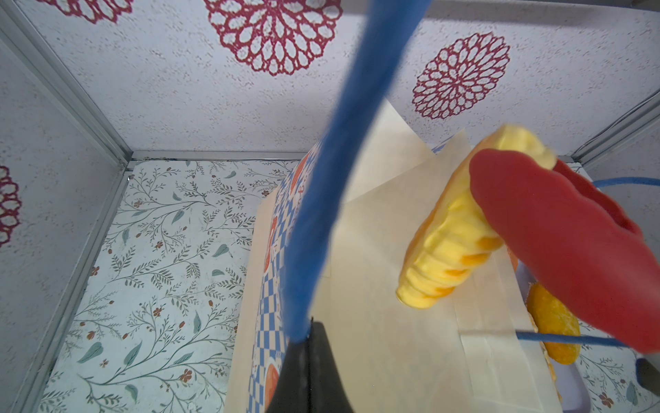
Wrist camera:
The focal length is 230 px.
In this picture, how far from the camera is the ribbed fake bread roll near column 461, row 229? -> I'd estimate 147 millimeters.
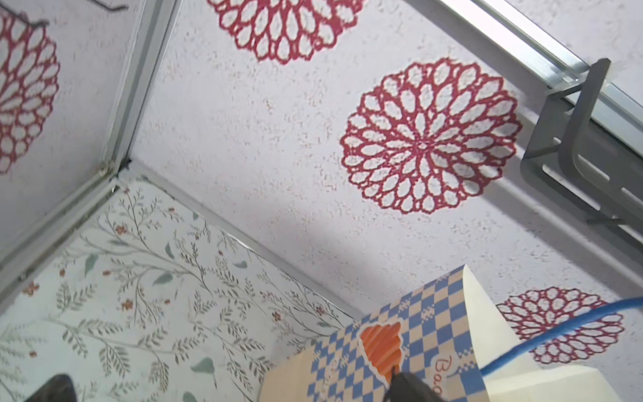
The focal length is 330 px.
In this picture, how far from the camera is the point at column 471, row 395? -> I'd estimate 214 millimeters.
